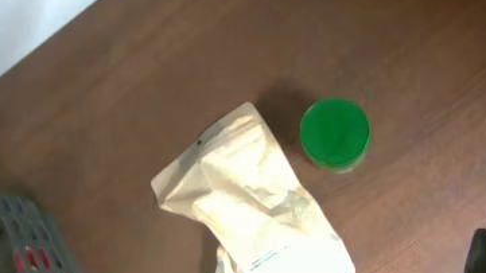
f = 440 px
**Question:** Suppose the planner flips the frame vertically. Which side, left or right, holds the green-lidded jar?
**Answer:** right

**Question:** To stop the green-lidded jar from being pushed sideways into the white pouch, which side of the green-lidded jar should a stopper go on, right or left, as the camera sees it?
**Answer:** left

